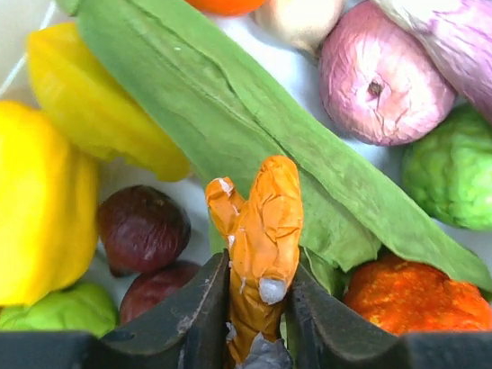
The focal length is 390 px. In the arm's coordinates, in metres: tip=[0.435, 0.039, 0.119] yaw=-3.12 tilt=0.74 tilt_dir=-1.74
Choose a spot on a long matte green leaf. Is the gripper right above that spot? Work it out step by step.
Long matte green leaf: at (206, 92)
Spot straight below the gripper: (256, 266)
Offset right in the picture ~ -0.018 m
Offset up in the picture ~ 0.065 m
Picture right, in the arm's axes = (cos(yaw), sin(yaw)) = (cos(-3.12), sin(-3.12)) = (-1.000, -0.022)
Picture up, in the arm's axes = (-sin(yaw), cos(yaw)) = (0.022, -1.000)
Move = offset right * picture right + offset up * picture up = -0.018 * (-1.000, -0.022) + 0.065 * (0.022, -1.000) = (0.019, -0.065) m
New position = tip + move = (0.435, 0.039) + (0.019, -0.065) = (0.454, -0.026) m
Length of the move = sqrt(0.019**2 + (-0.065)**2) = 0.068 m
Lined up (within 0.02 m)? 0.068 >= 0.02, so no
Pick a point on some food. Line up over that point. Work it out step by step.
Food: at (3, 213)
Spot straight below the gripper: (256, 266)
Offset right in the picture ~ -0.106 m
Offset up in the picture ~ 0.017 m
Picture right, in the arm's axes = (cos(yaw), sin(yaw)) = (cos(-3.12), sin(-3.12)) = (-1.000, -0.022)
Picture up, in the arm's axes = (-sin(yaw), cos(yaw)) = (0.022, -1.000)
Move = offset right * picture right + offset up * picture up = -0.106 * (-1.000, -0.022) + 0.017 * (0.022, -1.000) = (0.106, -0.015) m
New position = tip + move = (0.435, 0.039) + (0.106, -0.015) = (0.541, 0.024) m
Length of the move = sqrt(0.106**2 + (-0.015)**2) = 0.107 m
Already lined up (within 0.02 m)? 0.107 >= 0.02, so no
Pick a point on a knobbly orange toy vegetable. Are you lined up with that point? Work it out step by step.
Knobbly orange toy vegetable: at (402, 294)
Spot straight below the gripper: (256, 266)
Offset right in the picture ~ 0.074 m
Offset up in the picture ~ -0.025 m
Picture right, in the arm's axes = (cos(yaw), sin(yaw)) = (cos(-3.12), sin(-3.12)) = (-1.000, -0.022)
Picture up, in the arm's axes = (-sin(yaw), cos(yaw)) = (0.022, -1.000)
Move = offset right * picture right + offset up * picture up = 0.074 * (-1.000, -0.022) + (-0.025) * (0.022, -1.000) = (-0.075, 0.023) m
New position = tip + move = (0.435, 0.039) + (-0.075, 0.023) = (0.360, 0.062) m
Length of the move = sqrt((-0.075)**2 + 0.023**2) = 0.078 m
Lined up (within 0.02 m)? 0.078 >= 0.02, so no
